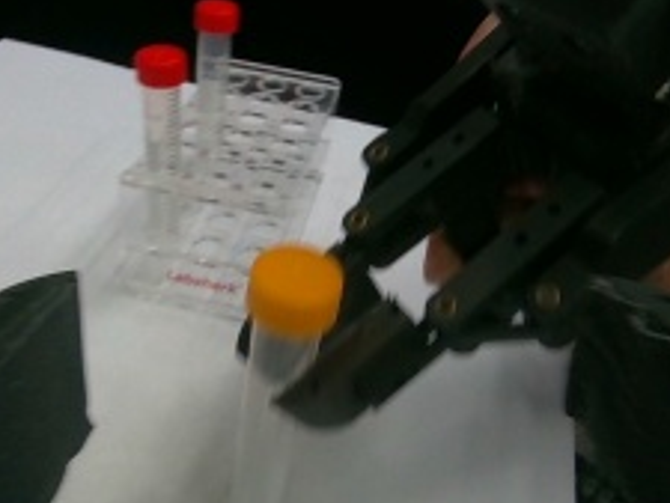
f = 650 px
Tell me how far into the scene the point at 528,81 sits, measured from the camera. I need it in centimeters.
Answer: Maybe 18.0 cm.
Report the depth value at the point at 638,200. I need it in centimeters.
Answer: Maybe 15.2 cm.
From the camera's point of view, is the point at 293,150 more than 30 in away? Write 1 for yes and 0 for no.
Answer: 0
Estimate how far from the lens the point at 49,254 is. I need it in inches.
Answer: Around 13.7 in.
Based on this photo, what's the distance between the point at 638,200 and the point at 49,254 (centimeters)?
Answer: That's roughly 30.0 cm.
